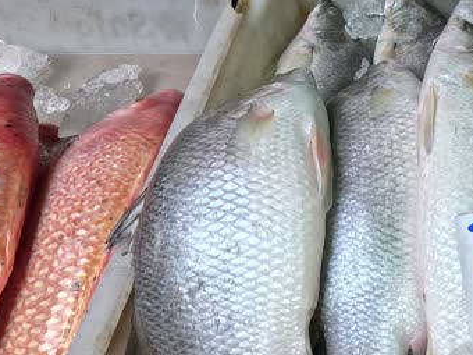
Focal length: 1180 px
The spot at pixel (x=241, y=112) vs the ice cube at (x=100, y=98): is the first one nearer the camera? yes
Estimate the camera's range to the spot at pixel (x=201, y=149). ~682 millimeters
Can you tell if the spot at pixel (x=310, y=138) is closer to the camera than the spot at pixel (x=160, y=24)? yes
